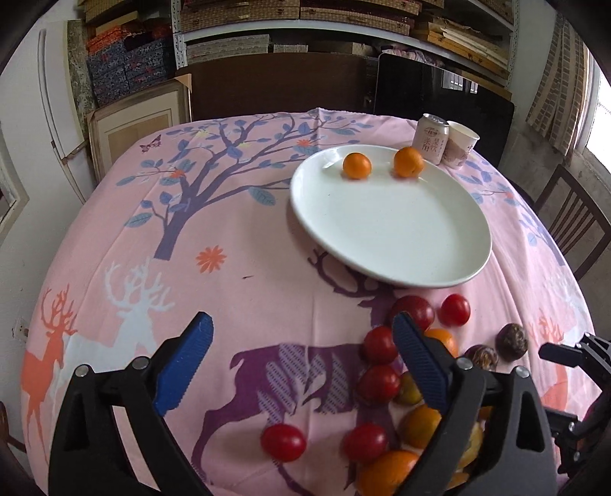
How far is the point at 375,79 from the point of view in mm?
862

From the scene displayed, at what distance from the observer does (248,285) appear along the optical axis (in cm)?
20.9

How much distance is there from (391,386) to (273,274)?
140 millimetres

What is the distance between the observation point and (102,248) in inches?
8.83

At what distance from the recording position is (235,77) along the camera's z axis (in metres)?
0.82

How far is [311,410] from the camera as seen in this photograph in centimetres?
14.4

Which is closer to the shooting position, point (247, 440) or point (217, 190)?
point (247, 440)

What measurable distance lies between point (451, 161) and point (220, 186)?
423 mm

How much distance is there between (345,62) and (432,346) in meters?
1.17

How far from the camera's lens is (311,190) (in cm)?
27.5

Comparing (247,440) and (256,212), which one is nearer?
(247,440)

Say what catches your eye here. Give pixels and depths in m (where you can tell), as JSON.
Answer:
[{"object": "white plate", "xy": [382, 228], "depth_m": 0.258}, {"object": "chair", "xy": [572, 228]}]

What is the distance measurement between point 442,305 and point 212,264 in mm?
226

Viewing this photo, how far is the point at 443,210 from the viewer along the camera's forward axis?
0.938 ft

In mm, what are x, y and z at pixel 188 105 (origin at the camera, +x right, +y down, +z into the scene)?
(-511, -658, 822)

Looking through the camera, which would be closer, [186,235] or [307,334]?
[307,334]

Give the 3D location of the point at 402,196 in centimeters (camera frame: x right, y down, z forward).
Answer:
(14.0, -7.7, 30.0)

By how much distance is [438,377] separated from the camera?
63 mm
